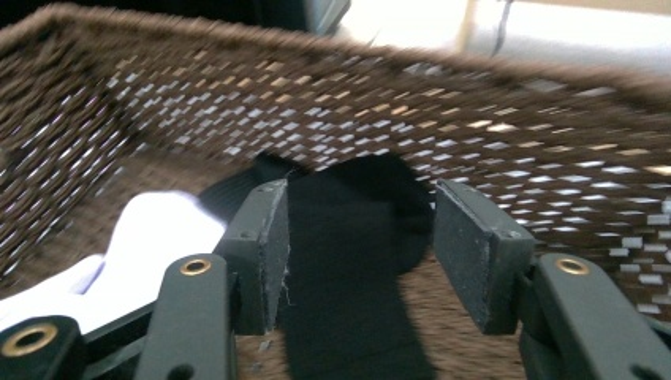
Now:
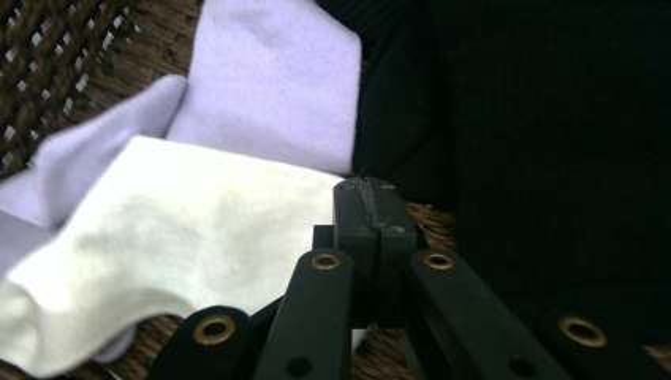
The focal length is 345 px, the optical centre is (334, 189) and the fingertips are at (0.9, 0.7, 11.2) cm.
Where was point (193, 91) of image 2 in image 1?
[107, 265]
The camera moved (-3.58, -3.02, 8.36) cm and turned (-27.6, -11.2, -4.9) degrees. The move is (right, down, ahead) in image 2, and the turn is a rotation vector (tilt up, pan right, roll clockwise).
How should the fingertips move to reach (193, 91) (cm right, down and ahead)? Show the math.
In image 1: (107, 265)
Lens distortion: small, but the point shifts too little to triangulate reliably
Depth: about 15.5 cm
Right of the camera = (x - centre x) * depth / focal length = (193 - 334) * 15.5 / 345 = -6.3 cm
Down from the camera = (y - centre y) * depth / focal length = (91 - 189) * 15.5 / 345 = -4.4 cm
Offset = (right, down, depth) - fingertips = (-6.3, -4.4, 15.5) - (0.9, 0.7, 11.2) = (-7.2, -5.1, 4.3) cm
Between the fingers? no
